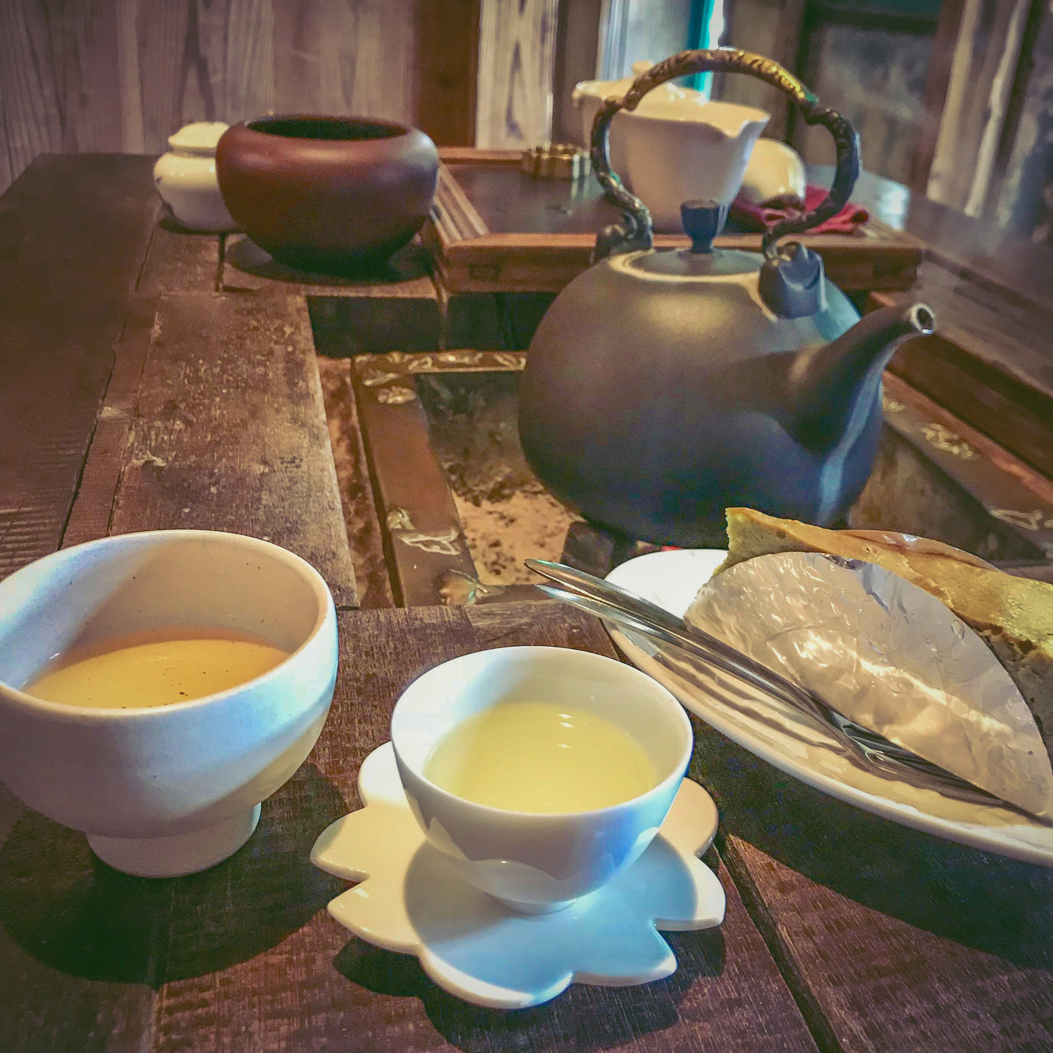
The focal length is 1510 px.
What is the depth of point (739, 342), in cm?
61.2
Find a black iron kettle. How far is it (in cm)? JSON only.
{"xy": [709, 360], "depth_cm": 61.3}
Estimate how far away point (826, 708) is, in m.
0.45
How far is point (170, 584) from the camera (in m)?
0.43
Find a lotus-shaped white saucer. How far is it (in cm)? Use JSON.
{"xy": [500, 932], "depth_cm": 39.0}
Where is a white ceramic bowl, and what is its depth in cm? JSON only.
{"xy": [529, 837], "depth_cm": 37.0}
